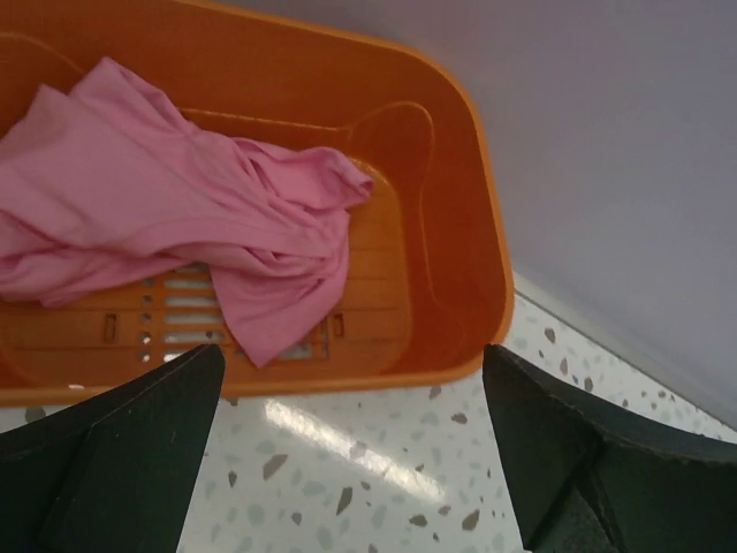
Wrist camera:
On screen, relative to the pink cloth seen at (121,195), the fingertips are lower.
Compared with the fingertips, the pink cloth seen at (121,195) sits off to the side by 171 millimetres left.
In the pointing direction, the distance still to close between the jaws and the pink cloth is 176 millimetres.
